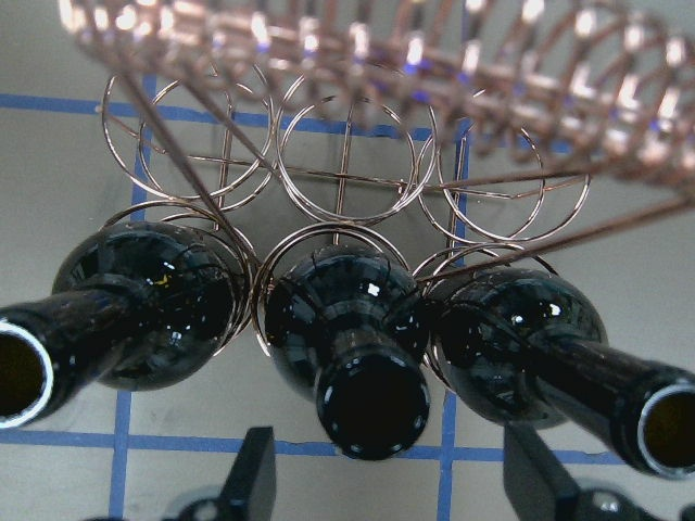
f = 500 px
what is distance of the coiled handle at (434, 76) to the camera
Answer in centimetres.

Close to 6.8 centimeters.

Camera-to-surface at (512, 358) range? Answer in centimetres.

Its depth is about 20.2 centimeters.

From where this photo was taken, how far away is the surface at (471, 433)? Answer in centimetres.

About 37.9 centimeters.

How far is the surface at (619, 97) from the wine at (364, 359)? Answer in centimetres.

Just about 7.8 centimeters.

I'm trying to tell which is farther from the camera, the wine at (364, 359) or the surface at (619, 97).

The wine at (364, 359) is further away.

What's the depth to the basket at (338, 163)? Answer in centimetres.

Approximately 37.6 centimeters.

